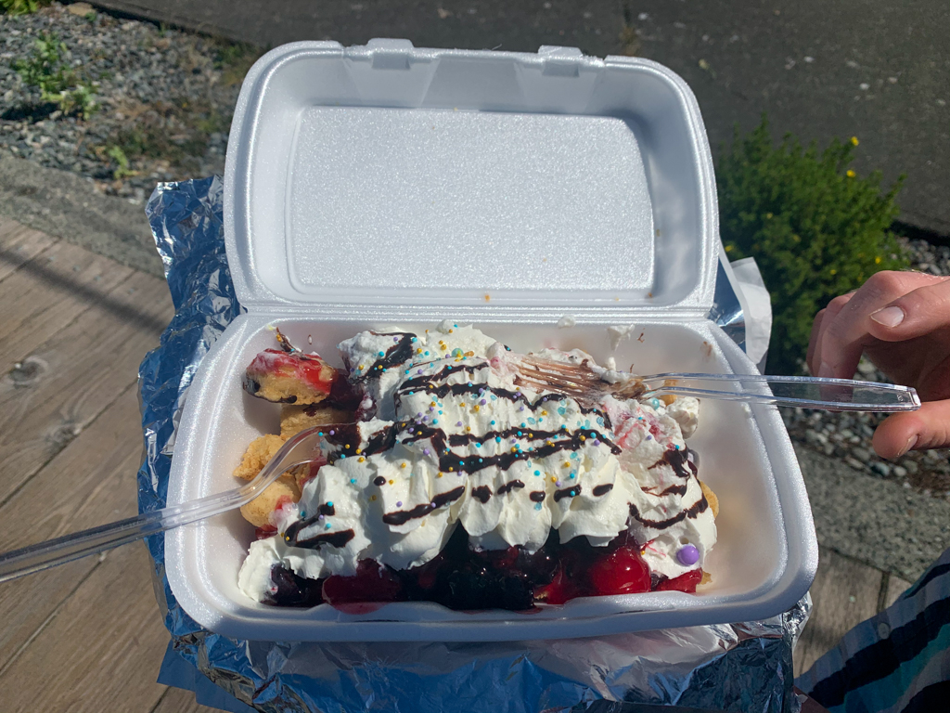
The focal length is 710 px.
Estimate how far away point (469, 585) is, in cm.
22.9
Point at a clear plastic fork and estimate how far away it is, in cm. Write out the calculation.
Location: (718, 386)
Edge pixels: (519, 374), (917, 400)
Size in the image = sqrt((917 - 519)^2 + (400 - 374)^2) = 399 px
Actual size ≈ 15.0 cm
Depth = focal length * actual size / size in the image = 710 * 15.0 / 399 = 26.7 cm
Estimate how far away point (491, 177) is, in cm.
30.9
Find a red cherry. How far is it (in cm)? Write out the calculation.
Location: (363, 586)
Edge pixels: (323, 590), (398, 582)
Size in the image = sqrt((398 - 323)^2 + (590 - 582)^2) = 75 px
Actual size ≈ 2.4 cm
Depth = focal length * actual size / size in the image = 710 * 2.4 / 75 = 22.7 cm
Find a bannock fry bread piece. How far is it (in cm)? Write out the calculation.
Location: (289, 375)
Edge pixels: (245, 371), (340, 380)
Size in the image = sqrt((340 - 245)^2 + (380 - 371)^2) = 95 px
Actual size ≈ 3.5 cm
Depth = focal length * actual size / size in the image = 710 * 3.5 / 95 = 26.2 cm
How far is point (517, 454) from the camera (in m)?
0.233
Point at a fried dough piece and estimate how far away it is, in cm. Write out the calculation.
Location: (310, 418)
Edge pixels: (280, 421), (352, 412)
Size in the image = sqrt((352 - 280)^2 + (421 - 412)^2) = 73 px
Actual size ≈ 2.7 cm
Depth = focal length * actual size / size in the image = 710 * 2.7 / 73 = 26.3 cm
